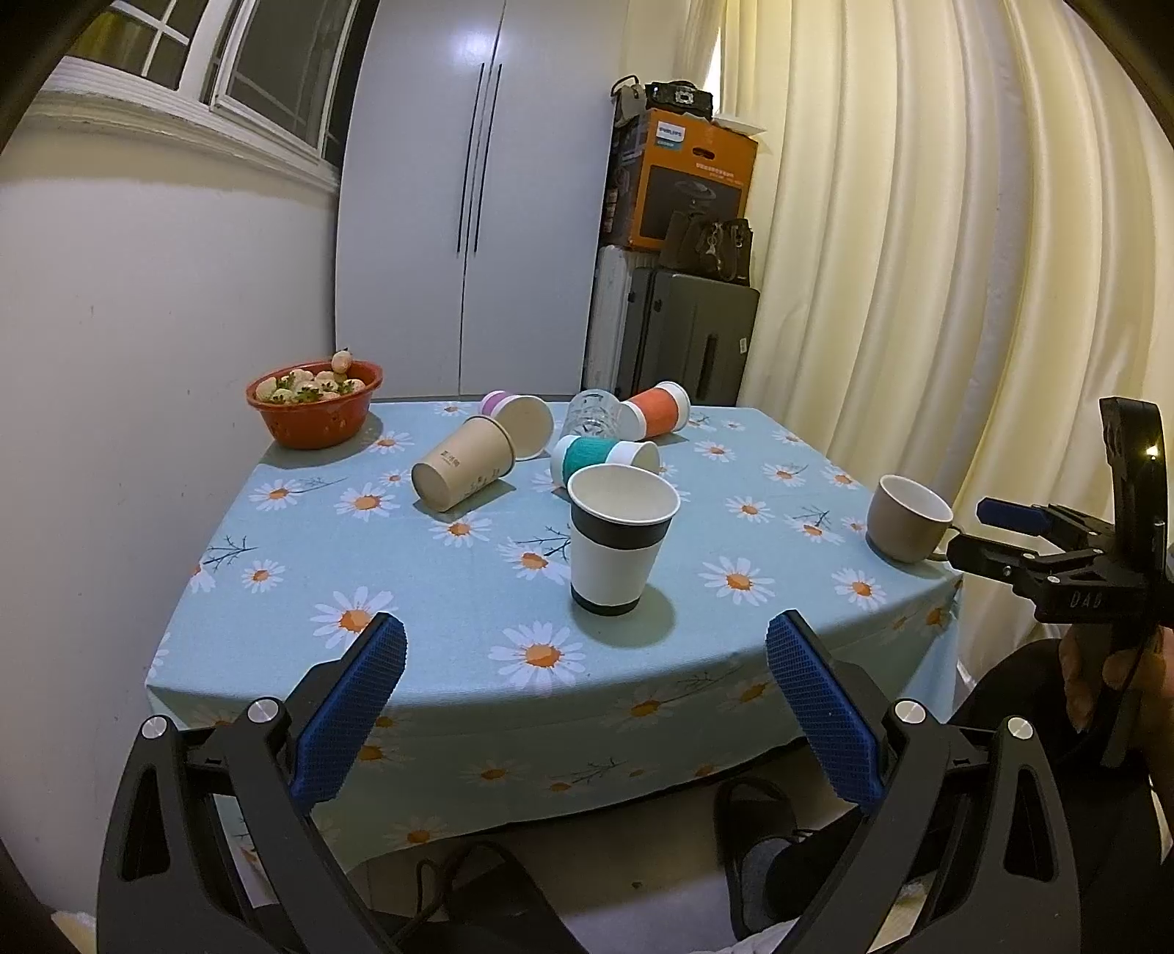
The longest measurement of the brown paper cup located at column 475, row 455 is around 10.2 centimetres.
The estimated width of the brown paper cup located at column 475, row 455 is 5.6 centimetres.
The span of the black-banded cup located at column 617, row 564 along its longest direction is 10.6 centimetres.
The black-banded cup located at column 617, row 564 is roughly 5.9 centimetres across.
